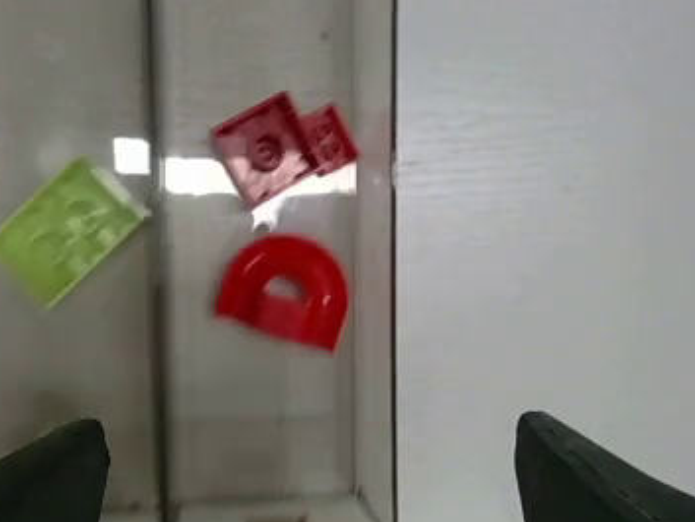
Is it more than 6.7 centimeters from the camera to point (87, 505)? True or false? True.
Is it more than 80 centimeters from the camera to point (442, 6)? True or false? False.
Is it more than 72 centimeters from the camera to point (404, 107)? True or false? False.
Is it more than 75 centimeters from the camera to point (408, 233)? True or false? False.
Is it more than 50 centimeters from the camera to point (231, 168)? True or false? False.
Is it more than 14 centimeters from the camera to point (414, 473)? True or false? True.
